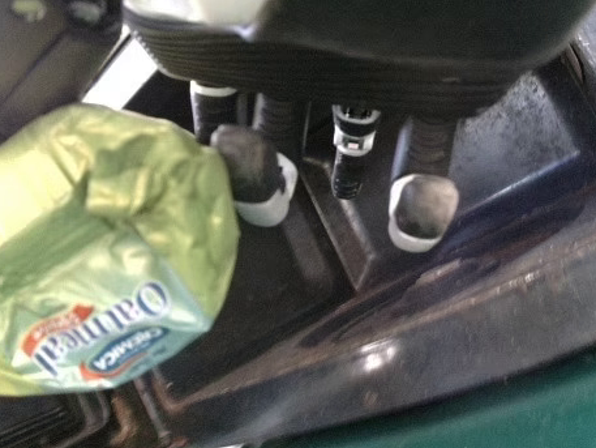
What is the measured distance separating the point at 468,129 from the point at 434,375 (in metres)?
0.313

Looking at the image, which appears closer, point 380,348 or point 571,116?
point 380,348

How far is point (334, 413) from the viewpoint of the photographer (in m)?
0.228

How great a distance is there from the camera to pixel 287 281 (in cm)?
45.7

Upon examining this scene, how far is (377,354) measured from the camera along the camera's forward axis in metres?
0.210

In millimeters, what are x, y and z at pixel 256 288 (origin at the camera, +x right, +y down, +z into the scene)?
(-37, 57, 430)

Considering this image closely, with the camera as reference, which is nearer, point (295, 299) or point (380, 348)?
point (380, 348)

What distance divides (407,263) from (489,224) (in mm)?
95

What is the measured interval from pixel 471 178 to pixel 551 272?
307 mm

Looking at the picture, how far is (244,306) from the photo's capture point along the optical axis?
0.413m

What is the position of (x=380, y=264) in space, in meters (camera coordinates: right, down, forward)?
(0.086, 0.043, 0.508)

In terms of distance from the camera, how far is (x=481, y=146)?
44.4cm

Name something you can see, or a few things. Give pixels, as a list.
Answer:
- crinkled biscuit packet (94, 242)

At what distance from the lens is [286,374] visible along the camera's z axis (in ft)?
0.783

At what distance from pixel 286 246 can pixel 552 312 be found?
328mm

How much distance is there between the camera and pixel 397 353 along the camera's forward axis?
0.204 meters

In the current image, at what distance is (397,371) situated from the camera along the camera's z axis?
20.6 centimetres
